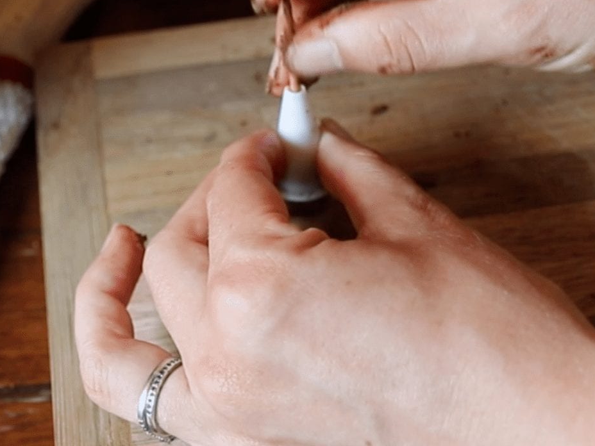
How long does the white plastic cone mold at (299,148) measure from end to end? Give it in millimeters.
It's 33mm long.
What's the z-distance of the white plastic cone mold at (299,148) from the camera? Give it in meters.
About 0.495m from the camera.
